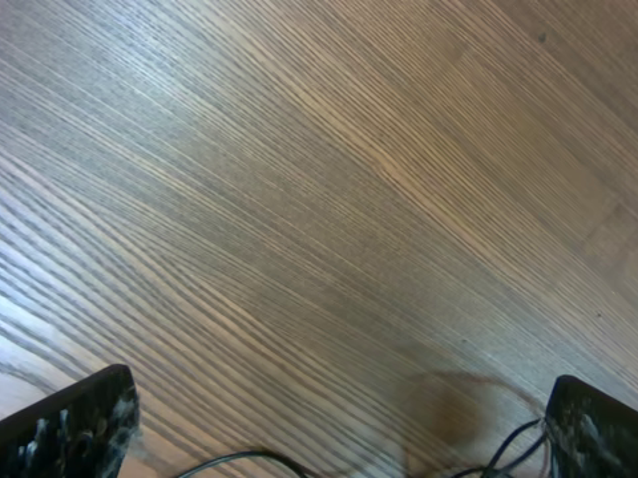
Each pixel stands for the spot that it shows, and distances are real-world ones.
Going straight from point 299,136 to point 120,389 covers 20cm.
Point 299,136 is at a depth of 27cm.
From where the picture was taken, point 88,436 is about 8cm away.
